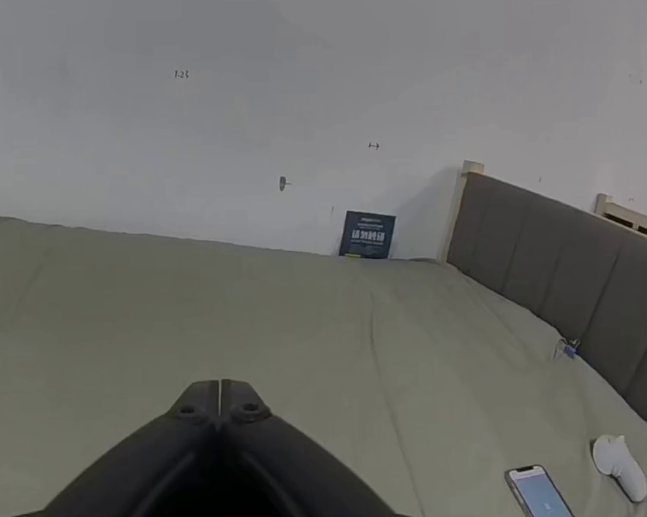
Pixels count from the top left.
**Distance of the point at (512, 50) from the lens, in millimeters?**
Roughly 1288 mm

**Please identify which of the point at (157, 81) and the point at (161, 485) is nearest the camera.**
The point at (161, 485)

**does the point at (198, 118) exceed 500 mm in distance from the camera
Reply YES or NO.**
YES

